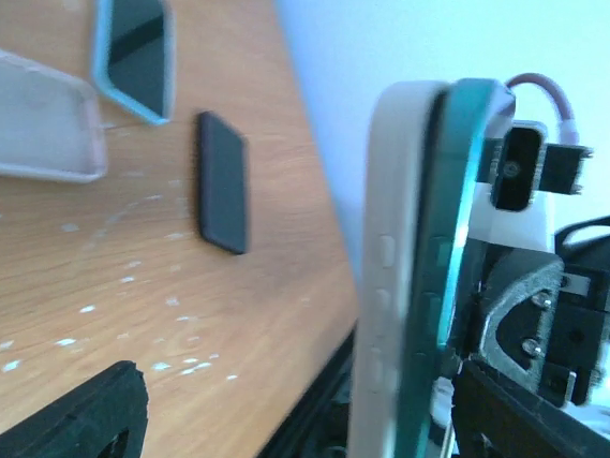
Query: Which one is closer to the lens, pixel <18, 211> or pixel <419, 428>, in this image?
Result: pixel <419, 428>
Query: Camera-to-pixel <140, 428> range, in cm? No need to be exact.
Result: 9
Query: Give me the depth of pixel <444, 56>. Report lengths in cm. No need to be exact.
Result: 73
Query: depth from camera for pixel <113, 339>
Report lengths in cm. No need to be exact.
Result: 28
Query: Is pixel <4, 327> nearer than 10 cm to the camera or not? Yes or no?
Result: no
